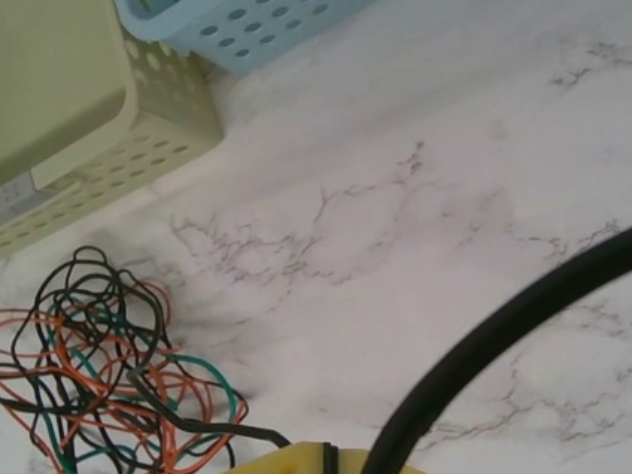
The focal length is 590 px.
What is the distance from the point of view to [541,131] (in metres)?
0.259

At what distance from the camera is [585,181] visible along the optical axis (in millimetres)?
251

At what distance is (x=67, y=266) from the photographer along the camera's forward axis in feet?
1.180

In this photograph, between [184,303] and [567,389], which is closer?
[567,389]

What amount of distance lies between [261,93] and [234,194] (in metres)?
0.056

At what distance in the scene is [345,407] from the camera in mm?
286

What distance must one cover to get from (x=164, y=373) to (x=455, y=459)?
16.0 centimetres

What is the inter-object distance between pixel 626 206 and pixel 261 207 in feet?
0.566

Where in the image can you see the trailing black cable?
[255, 431]

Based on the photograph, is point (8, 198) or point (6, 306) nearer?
point (8, 198)

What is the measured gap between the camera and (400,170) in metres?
0.283

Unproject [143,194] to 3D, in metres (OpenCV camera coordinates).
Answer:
(-0.099, -0.024, 0.342)

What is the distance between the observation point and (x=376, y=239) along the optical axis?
286mm

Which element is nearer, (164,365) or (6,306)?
(164,365)

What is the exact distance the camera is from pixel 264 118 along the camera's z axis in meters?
0.314

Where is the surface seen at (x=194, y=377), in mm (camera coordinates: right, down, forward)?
(-66, 76, 318)

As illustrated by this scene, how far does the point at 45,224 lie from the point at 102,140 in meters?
0.117

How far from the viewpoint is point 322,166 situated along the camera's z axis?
299mm
